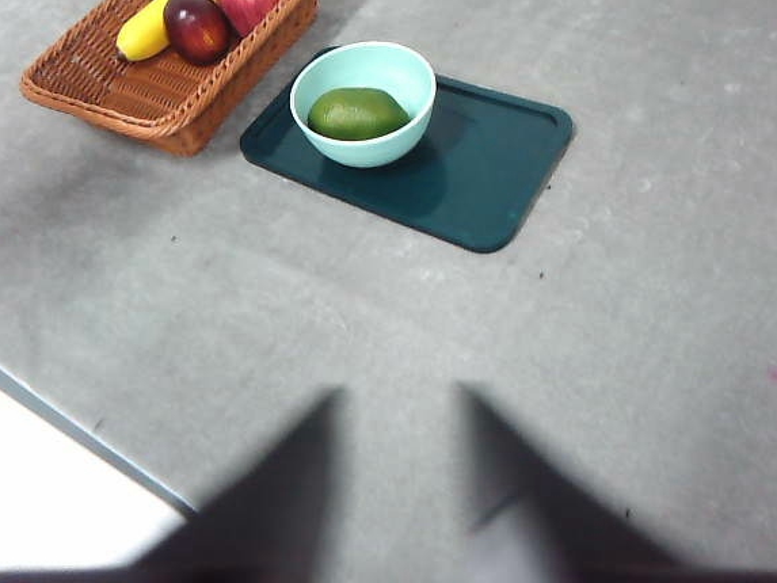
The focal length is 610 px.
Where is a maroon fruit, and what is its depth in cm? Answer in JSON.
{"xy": [195, 23], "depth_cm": 57.7}
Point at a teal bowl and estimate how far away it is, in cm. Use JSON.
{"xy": [395, 68], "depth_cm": 52.7}
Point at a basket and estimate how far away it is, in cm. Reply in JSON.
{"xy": [160, 88], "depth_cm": 60.6}
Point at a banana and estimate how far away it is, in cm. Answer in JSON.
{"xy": [141, 37], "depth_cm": 59.7}
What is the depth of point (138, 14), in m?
0.61
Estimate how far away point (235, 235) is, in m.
0.51
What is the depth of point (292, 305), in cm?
46.1
